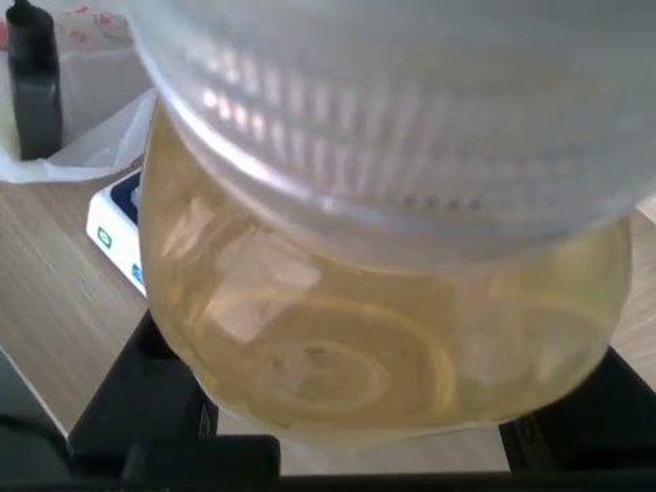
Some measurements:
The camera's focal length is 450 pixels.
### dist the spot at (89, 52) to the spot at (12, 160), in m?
Roughly 0.126m in a straight line.

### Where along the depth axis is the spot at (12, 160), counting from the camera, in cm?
Roughly 32.3cm.

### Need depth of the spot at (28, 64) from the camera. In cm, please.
About 31.2cm.

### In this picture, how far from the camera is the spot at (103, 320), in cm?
34.3cm.

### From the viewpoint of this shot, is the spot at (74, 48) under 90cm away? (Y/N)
Y

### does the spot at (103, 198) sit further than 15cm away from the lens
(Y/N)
Y

